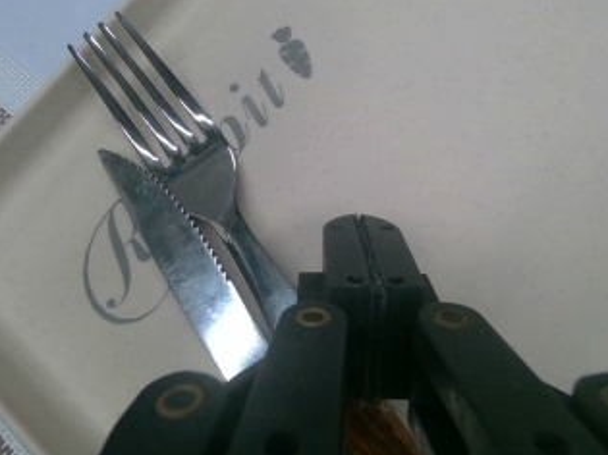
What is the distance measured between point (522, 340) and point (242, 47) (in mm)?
119

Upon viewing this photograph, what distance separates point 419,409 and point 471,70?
0.099 meters

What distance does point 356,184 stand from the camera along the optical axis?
120 mm

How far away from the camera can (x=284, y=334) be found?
68 mm

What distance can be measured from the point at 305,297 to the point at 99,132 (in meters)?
0.094

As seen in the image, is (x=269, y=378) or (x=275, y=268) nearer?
(x=269, y=378)

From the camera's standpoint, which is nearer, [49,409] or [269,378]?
[269,378]

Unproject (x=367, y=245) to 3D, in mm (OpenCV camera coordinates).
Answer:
(14, 4, 90)

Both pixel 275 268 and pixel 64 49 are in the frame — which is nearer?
pixel 275 268

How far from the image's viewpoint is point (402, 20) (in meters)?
0.130

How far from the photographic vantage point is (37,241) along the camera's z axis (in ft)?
0.421

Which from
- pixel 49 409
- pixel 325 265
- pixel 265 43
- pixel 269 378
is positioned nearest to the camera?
pixel 269 378

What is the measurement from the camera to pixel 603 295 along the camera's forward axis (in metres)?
0.106

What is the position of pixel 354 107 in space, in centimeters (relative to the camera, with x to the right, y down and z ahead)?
(1.5, -3.6, 12.5)

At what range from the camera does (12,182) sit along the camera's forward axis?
130 mm

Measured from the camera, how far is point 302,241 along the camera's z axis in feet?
0.389

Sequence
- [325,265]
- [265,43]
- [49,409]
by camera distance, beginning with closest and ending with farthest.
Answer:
[325,265], [49,409], [265,43]

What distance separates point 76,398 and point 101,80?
0.095 meters

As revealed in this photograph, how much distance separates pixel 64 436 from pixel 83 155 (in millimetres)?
81

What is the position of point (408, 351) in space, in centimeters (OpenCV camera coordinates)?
(2.0, 2.3, 7.8)

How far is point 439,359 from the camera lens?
0.207ft

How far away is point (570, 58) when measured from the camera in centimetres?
12.1

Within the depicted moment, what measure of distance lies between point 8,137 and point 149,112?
0.041m
